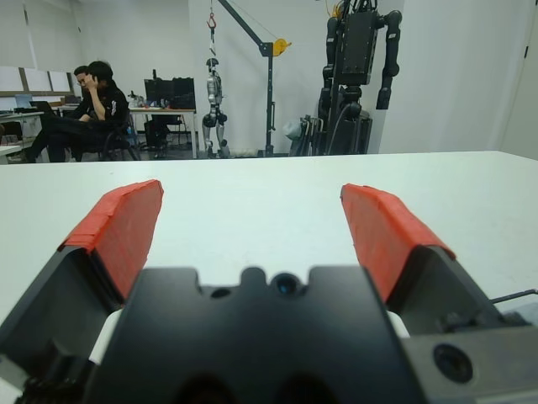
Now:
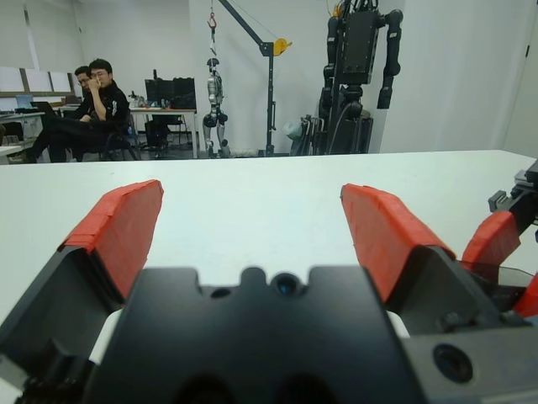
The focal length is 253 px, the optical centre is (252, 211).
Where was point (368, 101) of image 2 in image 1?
[367, 101]
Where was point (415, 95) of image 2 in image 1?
[414, 96]
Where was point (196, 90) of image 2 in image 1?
[195, 90]
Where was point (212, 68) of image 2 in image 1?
[211, 68]
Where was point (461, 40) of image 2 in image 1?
[460, 41]
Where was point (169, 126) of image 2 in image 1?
[168, 126]
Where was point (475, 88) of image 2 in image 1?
[474, 89]
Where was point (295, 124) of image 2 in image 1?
[294, 124]
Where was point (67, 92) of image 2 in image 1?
[66, 91]
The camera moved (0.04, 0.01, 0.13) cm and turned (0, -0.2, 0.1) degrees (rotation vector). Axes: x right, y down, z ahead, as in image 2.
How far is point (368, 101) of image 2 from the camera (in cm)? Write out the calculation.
Match in image 1: (367, 101)
Lens distortion: small
Without the rotation = (367, 101) rotated by (0, 0.2, -0.1) degrees = (368, 101)
Disparity in x = 368 - 368 = 0 px, too small to triangulate
Depth ≈ 301.5 cm
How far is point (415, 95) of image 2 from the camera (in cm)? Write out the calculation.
Match in image 1: (414, 96)
Lens distortion: small
Without the rotation = (414, 96) rotated by (0, 0.2, -0.1) degrees = (415, 95)
Disparity in x = 415 - 415 = 0 px, too small to triangulate
Depth ≈ 329.9 cm
